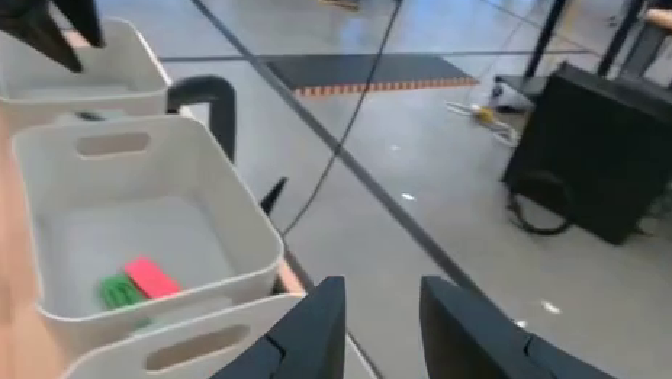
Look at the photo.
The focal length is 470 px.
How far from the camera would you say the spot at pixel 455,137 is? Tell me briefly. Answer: 2.6 metres.
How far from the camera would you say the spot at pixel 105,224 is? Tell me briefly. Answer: 0.4 metres.
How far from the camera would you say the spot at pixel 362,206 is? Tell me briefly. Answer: 1.9 metres.
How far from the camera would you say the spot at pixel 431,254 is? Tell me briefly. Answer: 1.7 metres.
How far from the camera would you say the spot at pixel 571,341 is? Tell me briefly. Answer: 1.5 metres.
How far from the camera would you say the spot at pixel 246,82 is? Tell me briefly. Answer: 2.6 metres.
